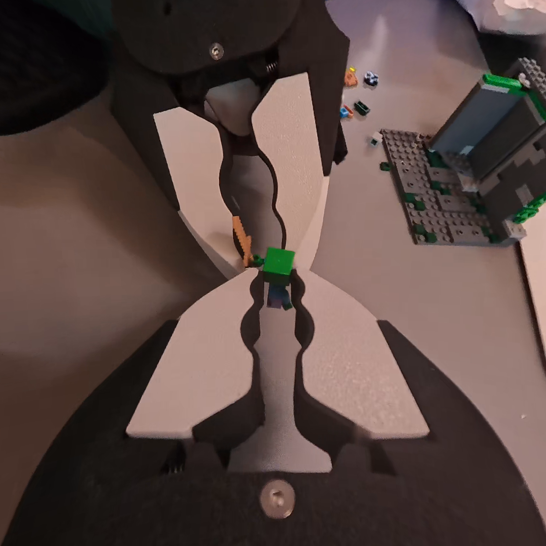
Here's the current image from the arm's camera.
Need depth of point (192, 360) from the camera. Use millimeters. 80
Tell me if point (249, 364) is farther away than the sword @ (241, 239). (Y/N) N
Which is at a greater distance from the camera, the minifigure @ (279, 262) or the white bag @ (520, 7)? white bag
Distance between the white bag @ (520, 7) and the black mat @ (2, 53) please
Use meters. 0.491
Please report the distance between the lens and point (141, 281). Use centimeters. 18.7
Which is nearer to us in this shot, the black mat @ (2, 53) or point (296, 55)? point (296, 55)
